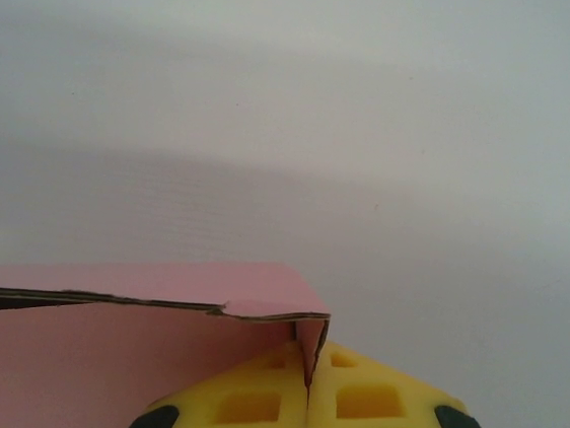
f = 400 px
Estimate the camera's range to pixel (511, 142). In centimetres, please. Digits only.
25.8

Which of pixel (562, 50) or pixel (374, 153) is the shorter distance from the camera?
pixel (374, 153)

Report the depth value at pixel (439, 386). In centimetres, please. Digits only.
19.0

Kindly provide the distance between pixel (429, 257) and pixel (511, 142). In centimetres, please. Digits only.
11.0

Pixel (44, 122) is how far from the camera (centimetres)? Digits only.
21.6

camera to pixel (429, 257) distance pls
In centimetres, please. Digits only.
21.8

